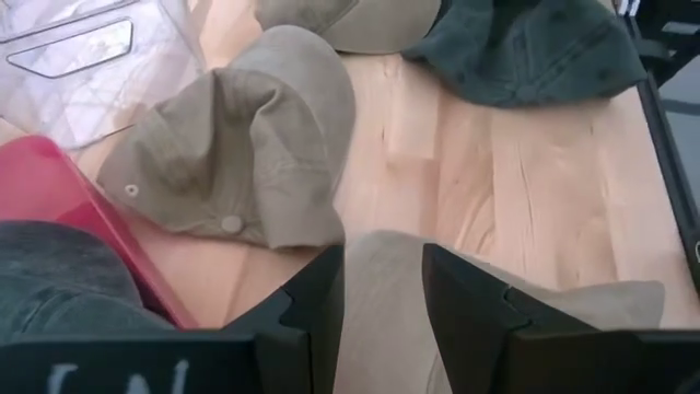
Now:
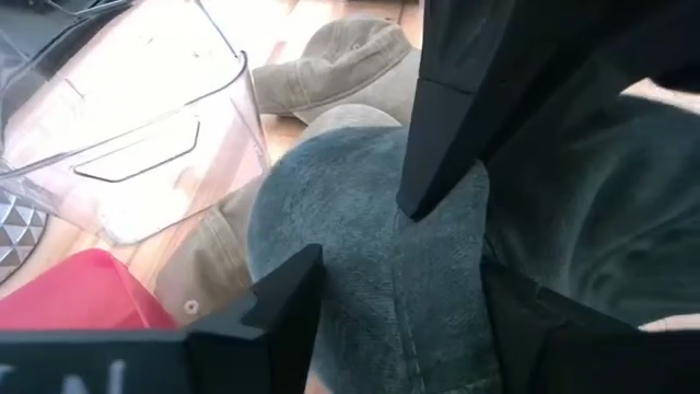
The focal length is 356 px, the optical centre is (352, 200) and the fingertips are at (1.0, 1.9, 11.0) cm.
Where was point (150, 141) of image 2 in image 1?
[85, 39]
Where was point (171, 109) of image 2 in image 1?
[102, 6]
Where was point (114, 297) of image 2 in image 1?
[64, 191]
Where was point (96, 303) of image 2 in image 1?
[45, 196]
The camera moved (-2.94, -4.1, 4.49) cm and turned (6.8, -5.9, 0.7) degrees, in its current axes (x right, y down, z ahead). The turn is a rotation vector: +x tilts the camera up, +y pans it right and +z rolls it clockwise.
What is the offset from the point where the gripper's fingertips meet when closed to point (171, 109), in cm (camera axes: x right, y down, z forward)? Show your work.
Match in image 1: (102, 6)
Lens distortion: small
Without the rotation = (102, 6) rotated by (-6.8, 5.9, -0.7) degrees = (162, 70)
Parallax in y = 70 - 109 = -39 px
Pixels from centre = 70 - 200 = -130 px
Depth = (focal length * move down - pixels from centre * move ahead) / parallax = (356 * (-4.1) - (-130) * 4.49) / (-39) = (-1459.6 - (-583.7)) / (-39) = -875.9 / (-39) = 22.5 cm
Right of the camera ~ -11.6 cm
Down from the camera ~ -5.8 cm
From the fingertips = (right, down, depth) - fingertips = (-11.6, -5.8, 22.5) - (1.0, 1.9, 11.0) = (-12.6, -7.7, 11.5) cm
Would the fingertips close on that exact spot? no
